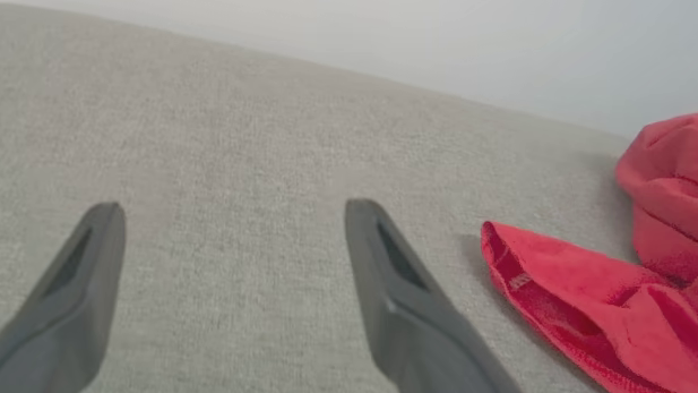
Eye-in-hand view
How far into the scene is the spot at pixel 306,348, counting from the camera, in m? Looks like 0.245 m.
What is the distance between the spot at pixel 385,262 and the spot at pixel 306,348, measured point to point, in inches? The distance is about 6.3 in.
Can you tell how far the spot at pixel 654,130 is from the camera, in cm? 43.8 cm, roughly.
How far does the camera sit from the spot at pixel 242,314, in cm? Maybe 24.5 cm.
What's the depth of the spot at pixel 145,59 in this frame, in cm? Roughly 38.5 cm from the viewpoint.
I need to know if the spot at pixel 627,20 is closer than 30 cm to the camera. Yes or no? No.
